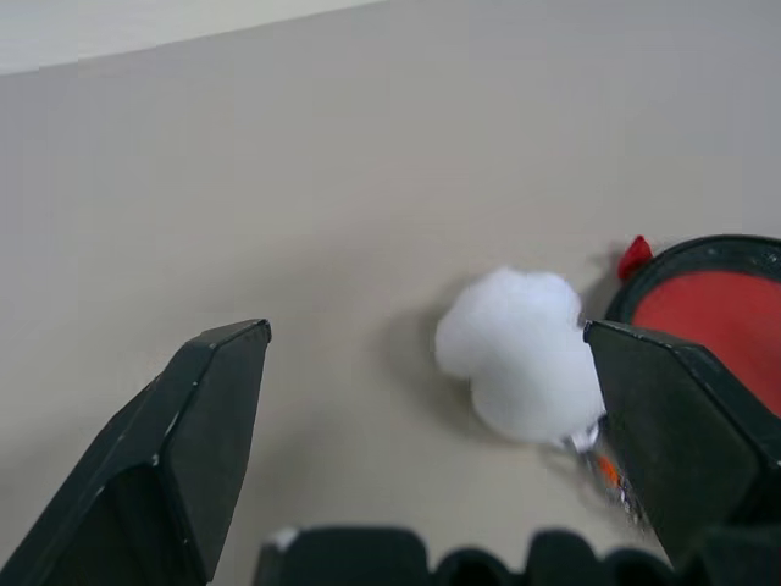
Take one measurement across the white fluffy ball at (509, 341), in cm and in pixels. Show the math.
Physical size ≈ 6.7 cm
Edges: (494, 271), (533, 443)
Size in pixels = sqrt((533 - 494)^2 + (443 - 271)^2) = 176 px
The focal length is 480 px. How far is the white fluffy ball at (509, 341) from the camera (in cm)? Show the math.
Depth = focal length * physical size / size in pixels = 480 * 6.7 / 176 = 18.3 cm
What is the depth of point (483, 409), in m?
0.178
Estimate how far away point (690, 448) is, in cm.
6.9
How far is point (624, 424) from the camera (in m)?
0.086
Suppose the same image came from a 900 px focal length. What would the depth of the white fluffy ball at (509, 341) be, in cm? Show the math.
Depth = focal length * physical size / size in pixels = 900 * 6.7 / 176 = 34.3 cm
